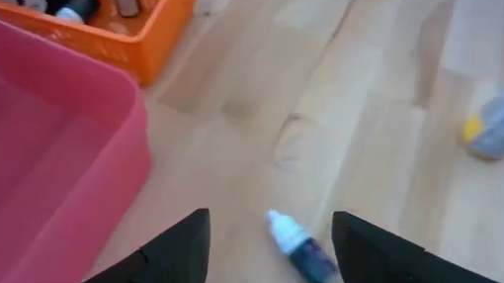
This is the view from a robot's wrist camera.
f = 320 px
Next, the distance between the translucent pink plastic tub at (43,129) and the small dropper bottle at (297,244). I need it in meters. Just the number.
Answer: 0.182
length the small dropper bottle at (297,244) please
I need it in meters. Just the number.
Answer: 0.050
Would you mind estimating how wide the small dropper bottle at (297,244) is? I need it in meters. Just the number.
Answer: 0.016
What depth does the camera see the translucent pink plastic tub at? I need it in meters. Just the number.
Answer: 0.214
